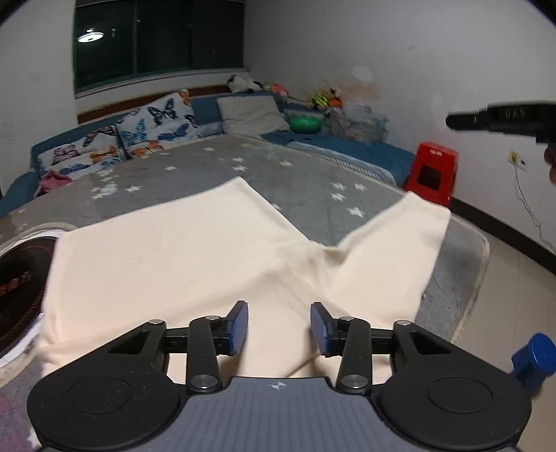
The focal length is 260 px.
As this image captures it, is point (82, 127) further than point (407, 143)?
No

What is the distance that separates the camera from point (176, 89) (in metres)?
2.093

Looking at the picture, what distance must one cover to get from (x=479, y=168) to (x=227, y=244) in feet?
6.579

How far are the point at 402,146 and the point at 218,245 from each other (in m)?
2.077

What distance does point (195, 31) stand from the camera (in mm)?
2046

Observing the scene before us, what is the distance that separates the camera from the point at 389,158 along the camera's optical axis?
5.135ft

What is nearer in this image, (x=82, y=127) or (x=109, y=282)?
(x=109, y=282)

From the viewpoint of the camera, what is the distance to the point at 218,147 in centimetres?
56.8

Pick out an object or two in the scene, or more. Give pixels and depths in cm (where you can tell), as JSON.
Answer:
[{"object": "cream garment", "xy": [195, 250], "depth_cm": 24.3}, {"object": "dark bar", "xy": [500, 120]}, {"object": "butterfly cushions", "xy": [156, 125], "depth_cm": 155.7}, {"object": "red stool", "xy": [433, 170], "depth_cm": 146.1}]

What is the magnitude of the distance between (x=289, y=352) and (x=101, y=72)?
9.449ft

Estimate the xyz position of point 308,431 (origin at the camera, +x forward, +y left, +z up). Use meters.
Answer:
(0.045, -0.006, -0.040)

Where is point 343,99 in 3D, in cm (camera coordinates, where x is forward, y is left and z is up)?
(203.3, -57.8, 132.4)

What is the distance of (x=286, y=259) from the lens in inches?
8.49

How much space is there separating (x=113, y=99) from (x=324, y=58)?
198.4 cm

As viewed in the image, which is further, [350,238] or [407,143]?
[407,143]

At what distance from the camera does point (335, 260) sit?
8.86 inches

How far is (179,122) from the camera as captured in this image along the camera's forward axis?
1.671m

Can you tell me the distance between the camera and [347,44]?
5.615 feet
